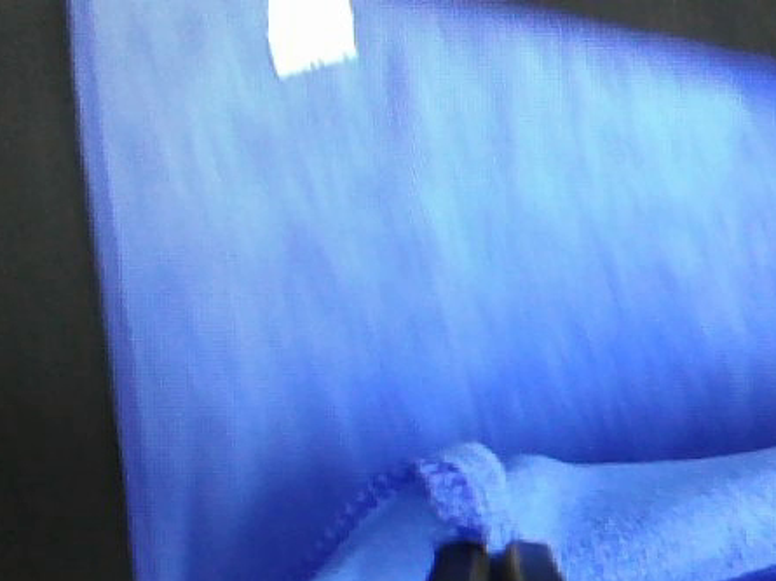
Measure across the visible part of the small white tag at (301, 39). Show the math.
True size ~ 2.8 cm
Edges: (269, 39), (354, 39)
Size in the image = 354 - 269 = 85 px
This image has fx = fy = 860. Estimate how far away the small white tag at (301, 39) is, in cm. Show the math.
Depth = focal length * true size / size in the image = 860 * 2.8 / 85 = 28.3 cm
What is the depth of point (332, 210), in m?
0.260
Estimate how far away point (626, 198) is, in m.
0.327
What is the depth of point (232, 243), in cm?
24.2
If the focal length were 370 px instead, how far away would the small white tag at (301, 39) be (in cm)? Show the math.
Depth = focal length * true size / size in the image = 370 * 2.8 / 85 = 12.2 cm
